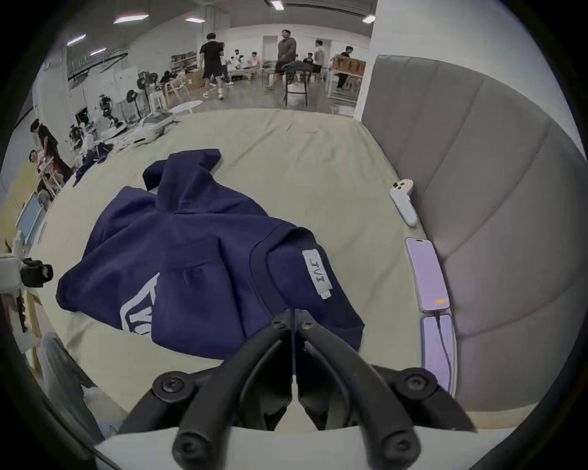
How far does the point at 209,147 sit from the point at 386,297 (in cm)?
57.6

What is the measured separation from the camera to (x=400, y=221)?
12.89 inches

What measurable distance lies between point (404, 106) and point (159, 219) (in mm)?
670

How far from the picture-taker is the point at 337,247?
0.282 meters

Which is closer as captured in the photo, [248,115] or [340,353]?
[340,353]

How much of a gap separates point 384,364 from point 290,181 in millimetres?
378

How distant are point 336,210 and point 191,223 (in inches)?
10.34

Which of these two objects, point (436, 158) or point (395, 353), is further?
point (436, 158)

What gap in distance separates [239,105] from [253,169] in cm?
300.0

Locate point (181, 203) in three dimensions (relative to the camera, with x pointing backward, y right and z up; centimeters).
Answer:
(-28.4, -21.4, 6.2)

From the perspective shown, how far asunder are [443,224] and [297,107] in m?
2.865

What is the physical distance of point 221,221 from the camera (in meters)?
0.255

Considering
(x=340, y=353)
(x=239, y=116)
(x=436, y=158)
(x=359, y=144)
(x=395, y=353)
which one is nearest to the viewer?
(x=340, y=353)

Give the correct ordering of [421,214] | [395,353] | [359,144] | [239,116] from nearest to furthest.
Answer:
[395,353] < [421,214] < [359,144] < [239,116]

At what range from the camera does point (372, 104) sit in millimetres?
554

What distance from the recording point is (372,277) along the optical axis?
0.835ft

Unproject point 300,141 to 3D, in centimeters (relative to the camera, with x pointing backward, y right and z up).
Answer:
(-48.8, 2.1, 29.2)

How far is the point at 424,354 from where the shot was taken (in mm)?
176

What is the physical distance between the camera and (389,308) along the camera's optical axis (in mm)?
226

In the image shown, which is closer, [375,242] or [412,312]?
[412,312]

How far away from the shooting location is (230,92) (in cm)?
315.6

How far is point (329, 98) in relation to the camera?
9.795ft

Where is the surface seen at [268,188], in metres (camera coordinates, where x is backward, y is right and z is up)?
(-0.349, -0.052, 0.098)
